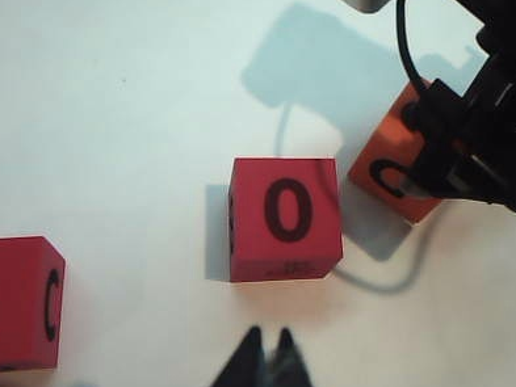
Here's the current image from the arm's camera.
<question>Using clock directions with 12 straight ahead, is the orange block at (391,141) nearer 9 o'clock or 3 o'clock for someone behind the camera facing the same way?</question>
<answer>3 o'clock</answer>
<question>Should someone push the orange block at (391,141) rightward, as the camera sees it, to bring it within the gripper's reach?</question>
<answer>no</answer>
